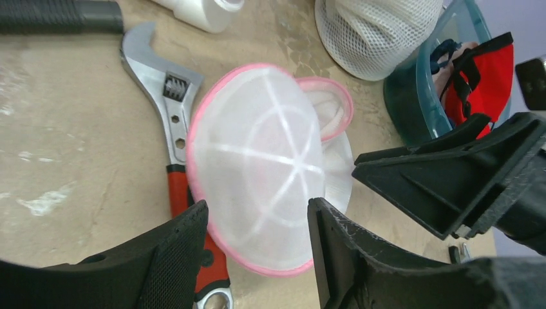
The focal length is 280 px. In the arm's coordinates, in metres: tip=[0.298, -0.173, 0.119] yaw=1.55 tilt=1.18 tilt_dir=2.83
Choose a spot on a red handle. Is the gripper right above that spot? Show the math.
Red handle: pixel (213, 278)
Where the gripper would land: (229, 208)
Offset right in the picture ≈ 0.015 m (measured parallel to the ground, though from here the point appears left of the landing spot)
Offset up in the picture ≈ -0.052 m
Picture right, in the arm's axes = (cos(yaw), sin(yaw)) = (cos(1.55), sin(1.55)) = (0.021, 1.000)
Picture up, in the arm's axes = (-sin(yaw), cos(yaw)) = (-1.000, 0.021)
Move = offset right × picture right + offset up × picture up = 0.015 × (0.021, 1.000) + (-0.052) × (-1.000, 0.021) = (0.052, 0.014) m
Target = tip + move = (0.298, -0.173) + (0.052, 0.014) = (0.350, -0.159) m
Length of the move = √(0.052² + 0.014²) = 0.054 m
Lined up (within 0.02 m)? 0.054 ≥ 0.02, so no
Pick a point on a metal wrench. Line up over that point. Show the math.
Metal wrench: pixel (169, 83)
Where the gripper would land: (229, 208)
Offset right in the picture ≈ -0.035 m
Offset up in the picture ≈ 0.102 m
Picture right, in the arm's axes = (cos(yaw), sin(yaw)) = (cos(1.55), sin(1.55)) = (0.021, 1.000)
Picture up, in the arm's axes = (-sin(yaw), cos(yaw)) = (-1.000, 0.021)
Move = offset right × picture right + offset up × picture up = -0.035 × (0.021, 1.000) + 0.102 × (-1.000, 0.021) = (-0.103, -0.033) m
Target = tip + move = (0.298, -0.173) + (-0.103, -0.033) = (0.195, -0.206) m
Length of the move = √((-0.103)² + (-0.033)²) = 0.108 m
Lined up already (within 0.02 m)? 0.108 ≥ 0.02, so no
